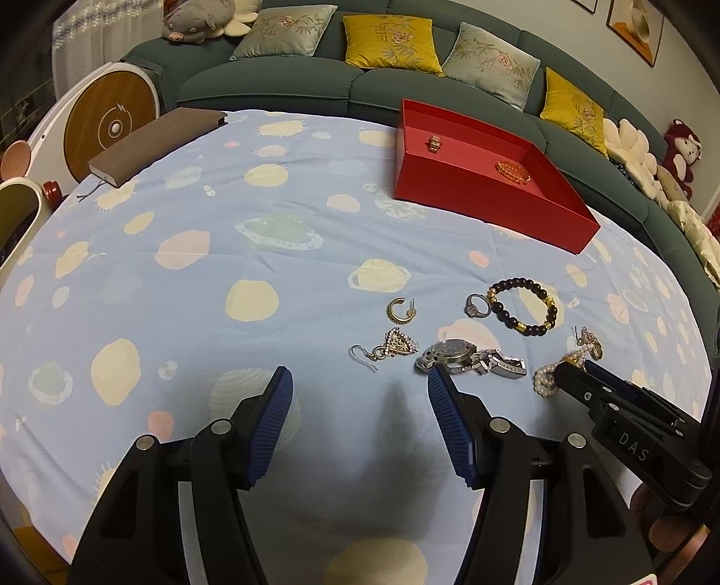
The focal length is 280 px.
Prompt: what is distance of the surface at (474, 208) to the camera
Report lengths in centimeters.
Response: 23.9 cm

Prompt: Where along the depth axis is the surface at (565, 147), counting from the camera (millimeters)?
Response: 703 mm

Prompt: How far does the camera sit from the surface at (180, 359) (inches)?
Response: 5.2 in

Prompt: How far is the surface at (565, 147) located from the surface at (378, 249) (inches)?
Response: 41.0 in

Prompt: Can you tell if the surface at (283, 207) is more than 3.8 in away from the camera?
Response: Yes

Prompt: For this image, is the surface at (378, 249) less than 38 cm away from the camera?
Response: Yes

